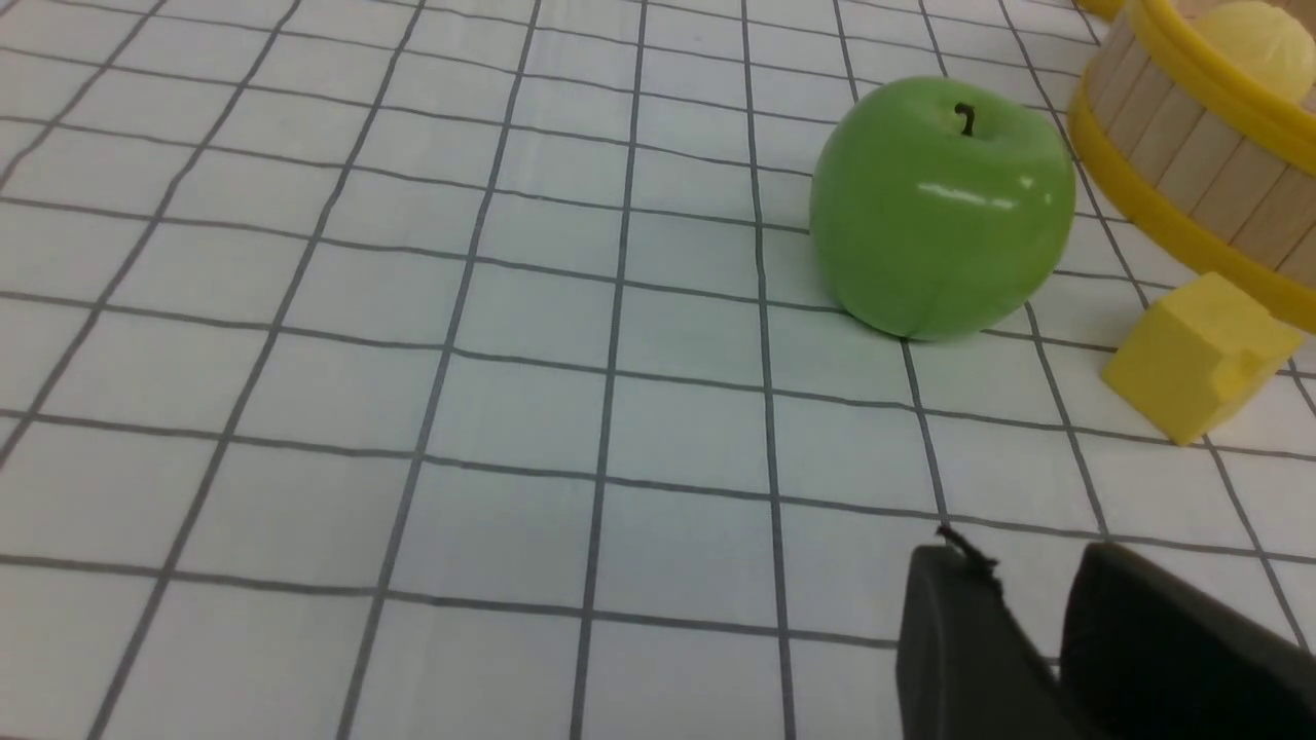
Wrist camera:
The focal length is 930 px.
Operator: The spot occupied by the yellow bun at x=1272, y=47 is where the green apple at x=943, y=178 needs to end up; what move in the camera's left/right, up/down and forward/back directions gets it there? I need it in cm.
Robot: Right: 16.7 cm, up: 7.8 cm, forward: 11.3 cm
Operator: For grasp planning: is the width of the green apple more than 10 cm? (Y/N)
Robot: N
